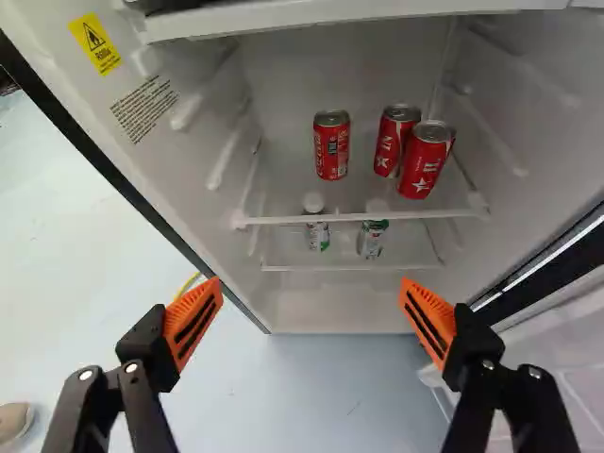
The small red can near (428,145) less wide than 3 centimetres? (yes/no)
No

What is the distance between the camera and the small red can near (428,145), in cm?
I'd estimate 28.8 centimetres.

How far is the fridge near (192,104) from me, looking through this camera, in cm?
About 25.5 centimetres.

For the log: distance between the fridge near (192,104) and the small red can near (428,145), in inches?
I get 11.5 inches.

